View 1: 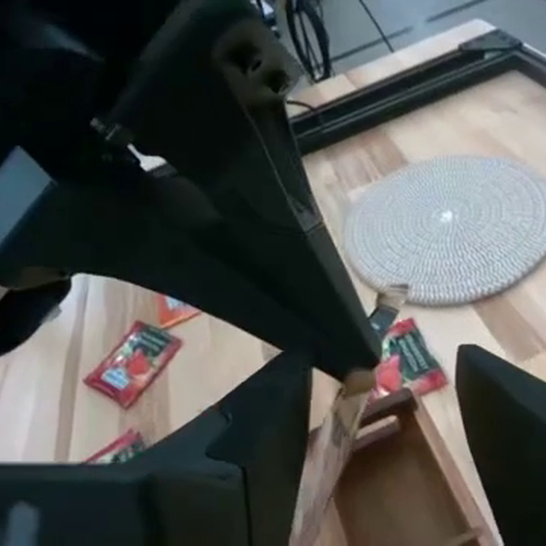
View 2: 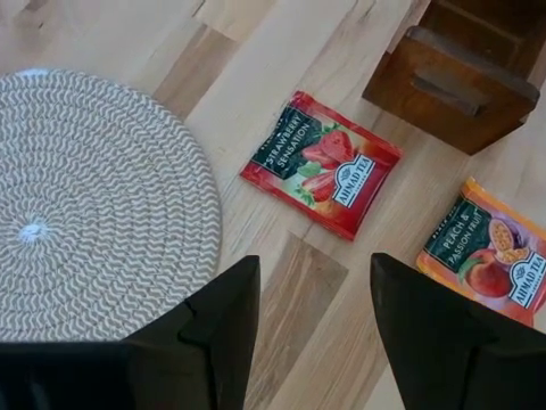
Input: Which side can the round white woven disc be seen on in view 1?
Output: right
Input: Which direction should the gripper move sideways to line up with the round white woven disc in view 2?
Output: left
